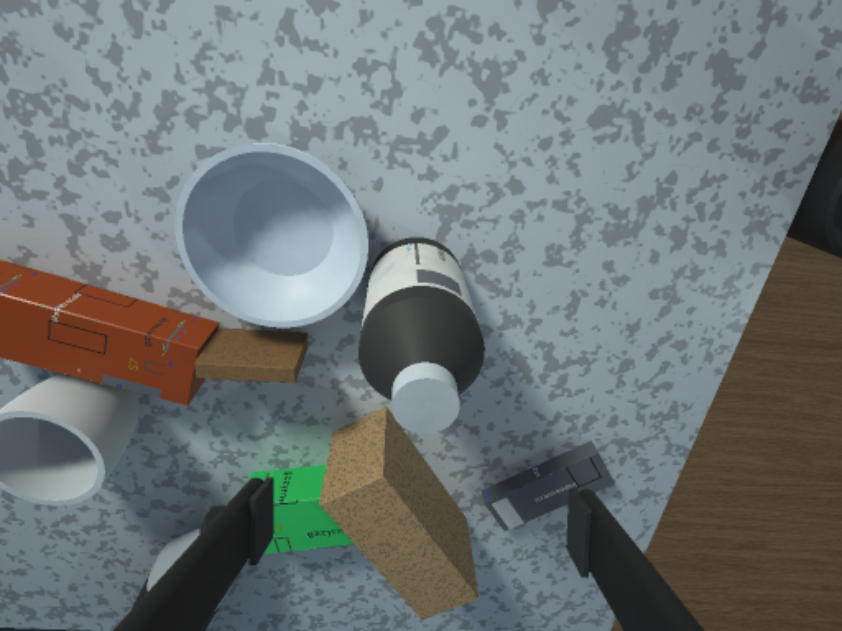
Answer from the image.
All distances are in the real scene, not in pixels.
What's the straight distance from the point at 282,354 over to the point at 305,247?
7.4 cm
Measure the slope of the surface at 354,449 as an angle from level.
90°
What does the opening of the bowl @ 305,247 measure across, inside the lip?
10.7 cm
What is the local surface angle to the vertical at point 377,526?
90°
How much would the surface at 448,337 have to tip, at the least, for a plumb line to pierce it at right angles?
56°
